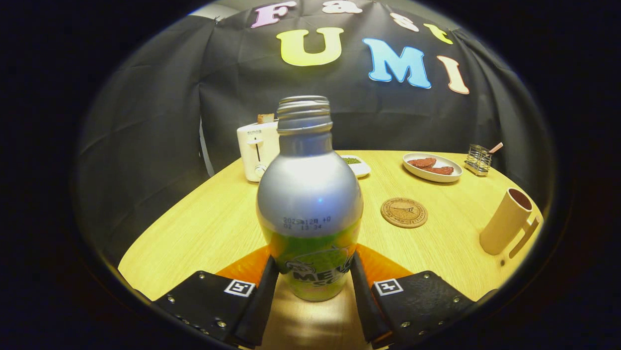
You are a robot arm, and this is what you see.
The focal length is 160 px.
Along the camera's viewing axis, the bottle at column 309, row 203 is 2.9 in out.
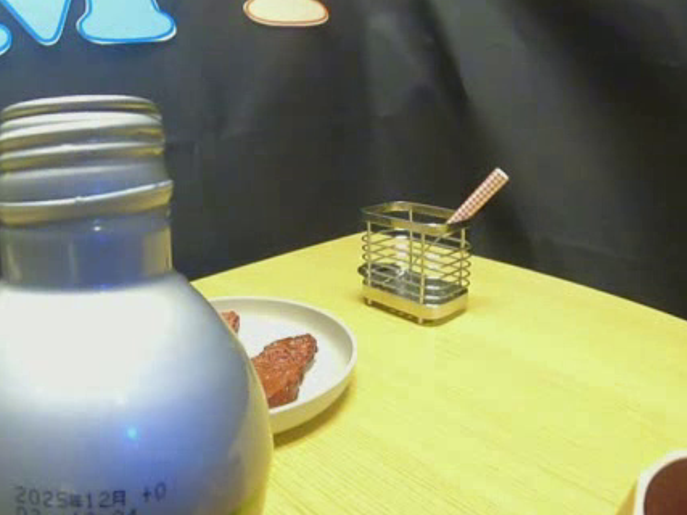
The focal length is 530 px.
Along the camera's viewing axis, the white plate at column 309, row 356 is 15.3 in out.
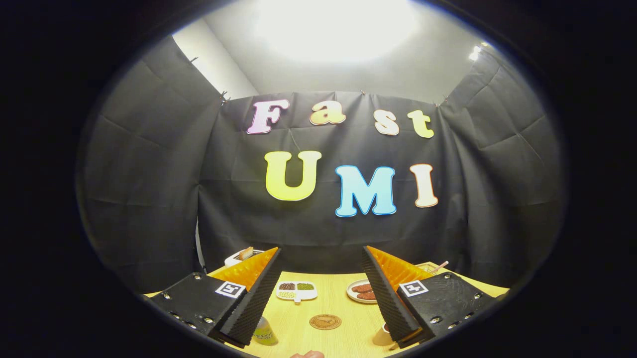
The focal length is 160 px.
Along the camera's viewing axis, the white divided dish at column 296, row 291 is 19.4 in out.
